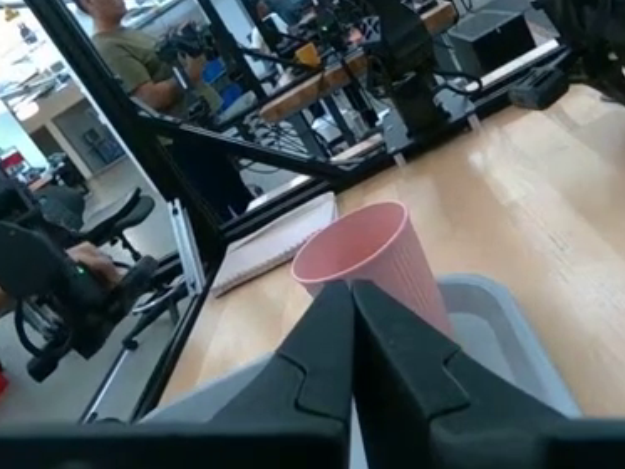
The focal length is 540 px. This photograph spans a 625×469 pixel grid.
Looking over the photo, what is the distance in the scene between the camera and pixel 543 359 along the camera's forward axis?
0.299 metres

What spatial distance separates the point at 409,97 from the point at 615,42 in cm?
28.2

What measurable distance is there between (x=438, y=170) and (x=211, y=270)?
35.1 centimetres

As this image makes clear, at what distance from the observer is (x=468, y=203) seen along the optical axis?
54.1cm

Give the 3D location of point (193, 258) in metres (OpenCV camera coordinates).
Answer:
(-0.171, 0.034, 0.780)

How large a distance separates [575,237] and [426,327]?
14.71 inches

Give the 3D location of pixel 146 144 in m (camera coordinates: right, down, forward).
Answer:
(-0.241, -0.131, 0.778)

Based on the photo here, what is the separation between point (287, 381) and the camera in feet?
0.213

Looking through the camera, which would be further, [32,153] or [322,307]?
[32,153]

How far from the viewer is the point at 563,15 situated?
0.452 metres

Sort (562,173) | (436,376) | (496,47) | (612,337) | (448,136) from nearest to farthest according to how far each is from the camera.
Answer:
1. (436,376)
2. (612,337)
3. (562,173)
4. (448,136)
5. (496,47)

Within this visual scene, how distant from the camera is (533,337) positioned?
1.038ft

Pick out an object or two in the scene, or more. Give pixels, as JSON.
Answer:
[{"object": "person", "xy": [114, 44]}]

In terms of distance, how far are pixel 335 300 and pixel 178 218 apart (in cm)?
74.2

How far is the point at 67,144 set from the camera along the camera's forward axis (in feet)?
16.231

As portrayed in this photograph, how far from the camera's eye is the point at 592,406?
0.935 ft

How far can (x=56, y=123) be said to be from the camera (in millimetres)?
4934

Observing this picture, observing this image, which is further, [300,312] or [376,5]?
[376,5]
